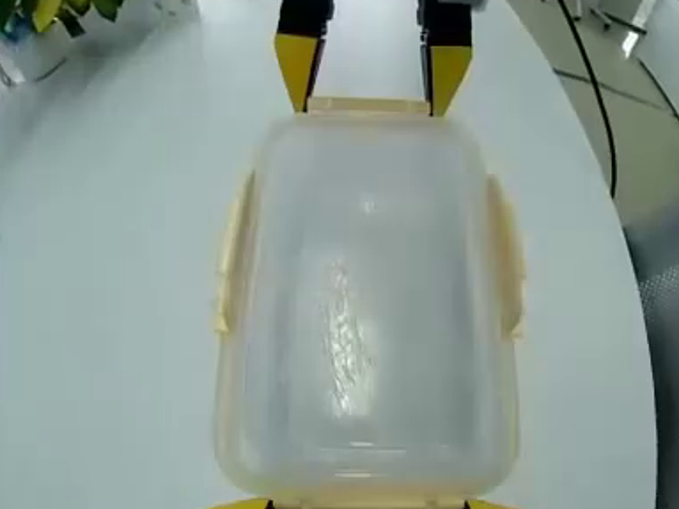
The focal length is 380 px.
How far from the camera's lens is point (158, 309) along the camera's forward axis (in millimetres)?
231

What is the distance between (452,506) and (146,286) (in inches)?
9.25

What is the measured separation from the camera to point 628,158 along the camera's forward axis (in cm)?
128.2

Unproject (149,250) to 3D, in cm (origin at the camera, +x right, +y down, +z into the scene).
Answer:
(-14.1, -0.8, 25.5)

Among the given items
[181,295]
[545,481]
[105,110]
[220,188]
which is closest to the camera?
[545,481]

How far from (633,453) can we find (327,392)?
0.202m

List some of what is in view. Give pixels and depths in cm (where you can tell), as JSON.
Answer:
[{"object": "white worktop", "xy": [59, 297], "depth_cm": 24.7}, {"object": "clear rectangular plastic food container", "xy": [367, 307]}]

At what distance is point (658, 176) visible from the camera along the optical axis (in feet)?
4.041

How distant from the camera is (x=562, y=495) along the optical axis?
6.08 inches

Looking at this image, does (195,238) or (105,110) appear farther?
(105,110)

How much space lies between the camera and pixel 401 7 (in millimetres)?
407

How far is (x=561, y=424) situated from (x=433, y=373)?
9.4 cm

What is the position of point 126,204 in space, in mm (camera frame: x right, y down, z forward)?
(-179, -50, 280)

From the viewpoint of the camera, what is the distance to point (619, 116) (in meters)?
1.418

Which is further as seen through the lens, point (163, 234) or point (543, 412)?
point (163, 234)

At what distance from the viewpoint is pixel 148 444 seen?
0.189 metres

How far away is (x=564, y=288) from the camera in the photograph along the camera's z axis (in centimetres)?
21.6

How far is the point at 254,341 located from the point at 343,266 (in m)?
0.060
